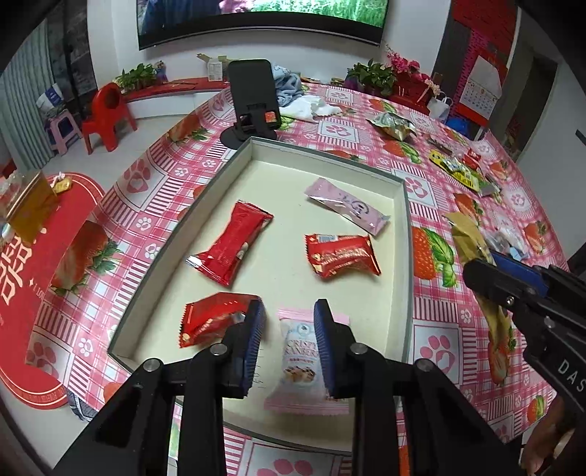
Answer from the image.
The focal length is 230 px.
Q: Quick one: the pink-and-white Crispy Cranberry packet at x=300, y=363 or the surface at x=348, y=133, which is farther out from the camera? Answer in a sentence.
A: The farther one is the surface at x=348, y=133.
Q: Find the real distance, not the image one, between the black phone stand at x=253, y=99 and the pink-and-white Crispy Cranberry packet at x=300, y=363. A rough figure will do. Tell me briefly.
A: approx 31 cm
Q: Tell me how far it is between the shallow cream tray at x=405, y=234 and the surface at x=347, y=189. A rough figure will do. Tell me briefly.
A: Approximately 10 cm.
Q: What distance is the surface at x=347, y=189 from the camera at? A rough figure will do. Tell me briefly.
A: Somewhere near 27 cm.
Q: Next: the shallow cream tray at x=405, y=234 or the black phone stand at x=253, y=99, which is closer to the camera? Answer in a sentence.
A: That would be the shallow cream tray.
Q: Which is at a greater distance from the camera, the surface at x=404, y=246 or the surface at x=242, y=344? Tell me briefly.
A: The surface at x=404, y=246, I'd say.
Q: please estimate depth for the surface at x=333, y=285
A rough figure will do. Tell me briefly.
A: Close to 20 cm.
